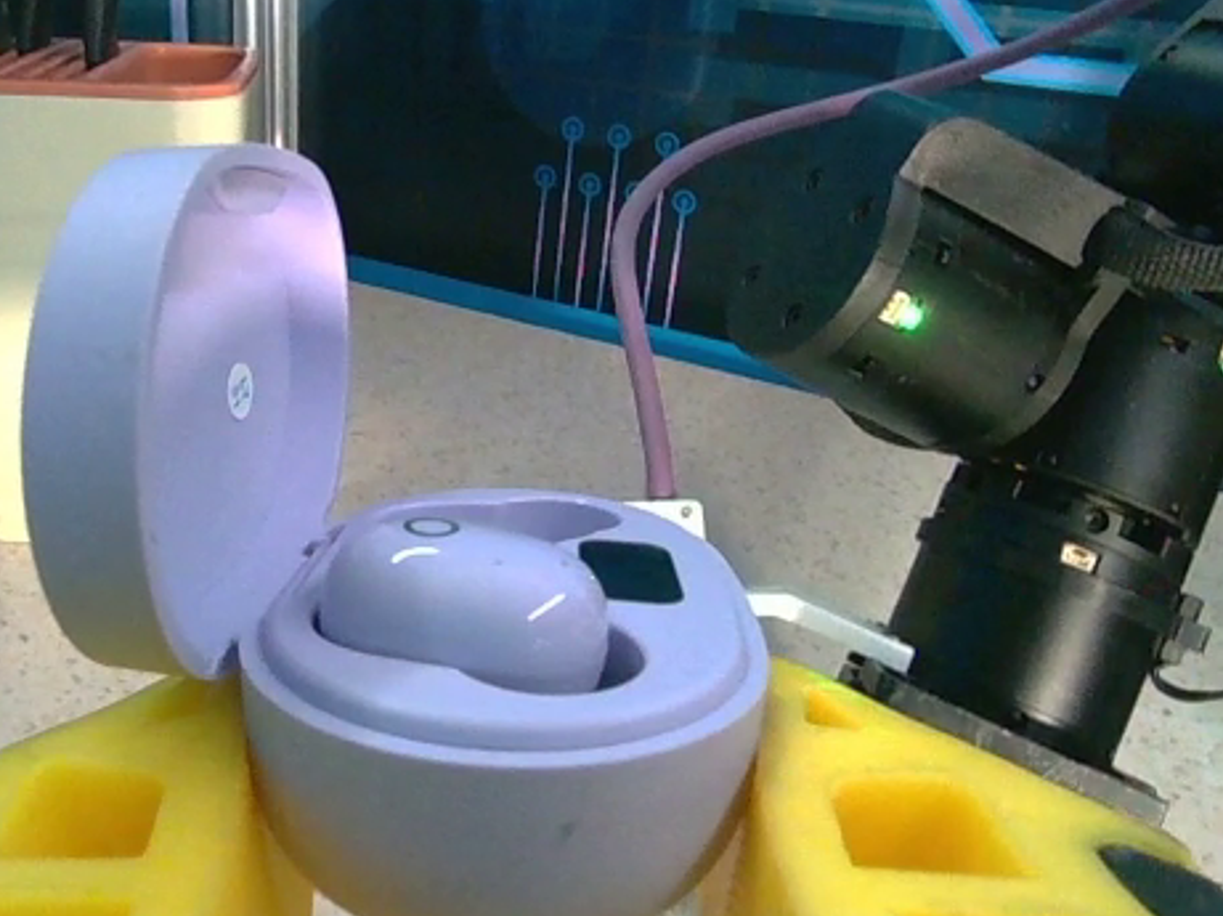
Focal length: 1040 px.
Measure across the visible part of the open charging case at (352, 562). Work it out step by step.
Actual size: about 5.7 cm
Edges: (45, 270), (692, 887)
Apparent size = sqrt((692 - 45)^2 + (887 - 270)^2) = 894 px
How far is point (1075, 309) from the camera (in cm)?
22.5
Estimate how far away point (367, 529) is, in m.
0.078
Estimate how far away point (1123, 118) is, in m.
0.263
